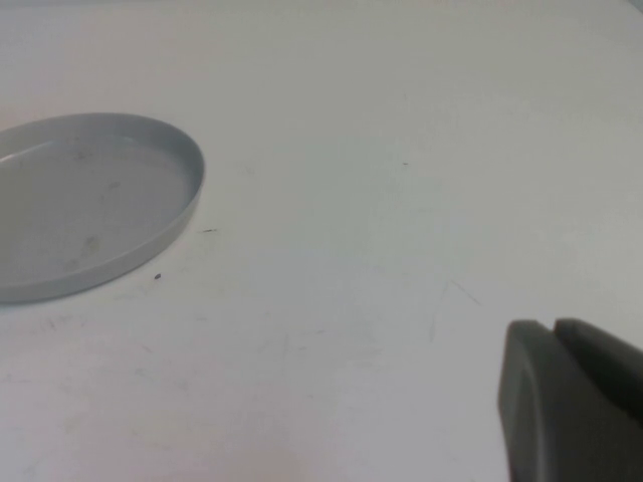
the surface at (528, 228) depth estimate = 15.1 in.
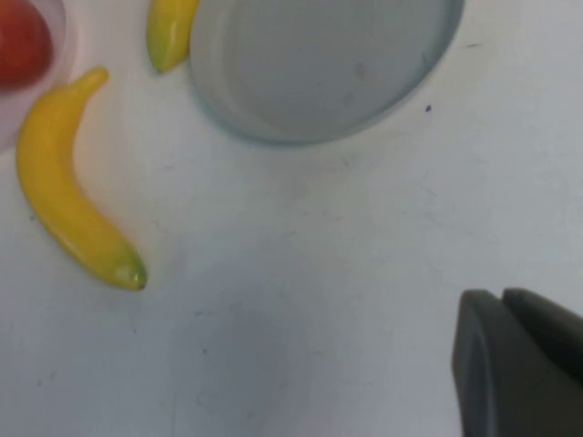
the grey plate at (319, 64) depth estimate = 15.0 in.
